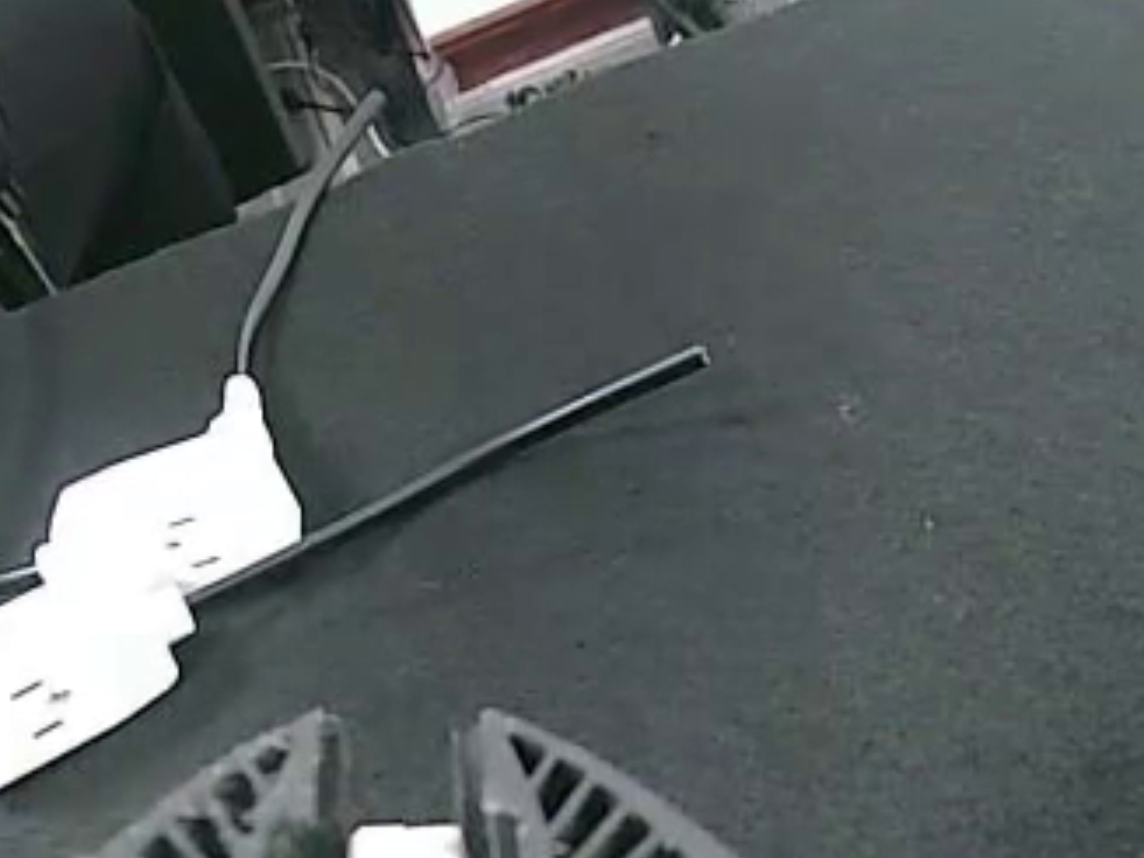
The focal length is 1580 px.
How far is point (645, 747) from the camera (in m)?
0.291
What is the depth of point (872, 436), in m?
0.324
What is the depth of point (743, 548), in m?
0.314
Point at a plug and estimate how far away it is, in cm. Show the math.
Pixel: (26, 681)
Edges: (47, 576), (47, 761)
Apparent size = 761 - 576 = 185 px
Real size ≈ 3.9 cm
Depth = focal length × real size / apparent size = 1580 × 3.9 / 185 = 33.3 cm
